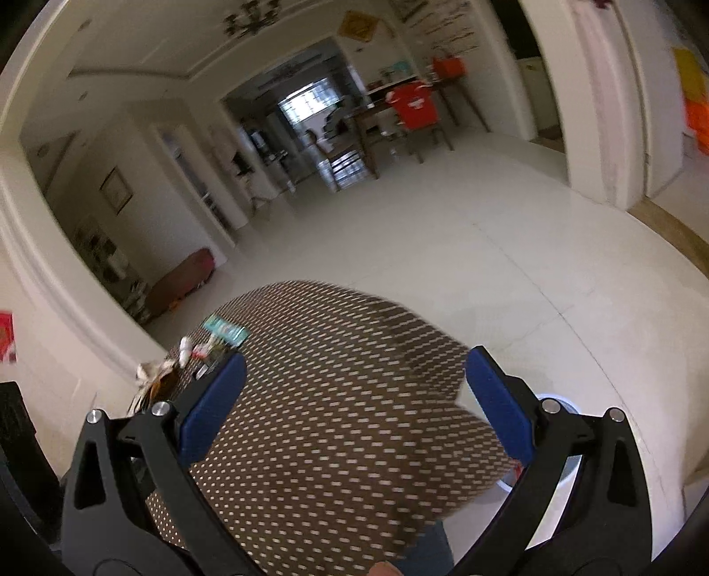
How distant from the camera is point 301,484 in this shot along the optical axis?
6.88 inches

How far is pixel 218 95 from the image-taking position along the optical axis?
3378 millimetres

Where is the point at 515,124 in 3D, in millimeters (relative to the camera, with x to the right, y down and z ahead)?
(1573, -1505, 2047)

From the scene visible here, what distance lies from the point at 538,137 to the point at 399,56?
277.5 centimetres

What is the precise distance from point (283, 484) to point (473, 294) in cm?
112.3

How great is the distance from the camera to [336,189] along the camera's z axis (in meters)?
3.142

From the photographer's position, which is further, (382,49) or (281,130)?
(281,130)

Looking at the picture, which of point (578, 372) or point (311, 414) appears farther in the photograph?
point (578, 372)

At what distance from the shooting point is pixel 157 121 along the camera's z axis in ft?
8.562

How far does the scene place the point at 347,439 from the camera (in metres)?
0.197

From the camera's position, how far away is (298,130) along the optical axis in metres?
4.626

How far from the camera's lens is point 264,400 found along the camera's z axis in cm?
26.3

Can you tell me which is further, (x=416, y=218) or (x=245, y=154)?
(x=245, y=154)

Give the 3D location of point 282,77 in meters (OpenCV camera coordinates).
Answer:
(-1.348, -3.702, 3.953)

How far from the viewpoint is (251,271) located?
251.2cm

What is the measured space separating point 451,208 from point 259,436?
1.775 metres

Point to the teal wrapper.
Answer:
(223, 331)

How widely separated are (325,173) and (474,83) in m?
2.538
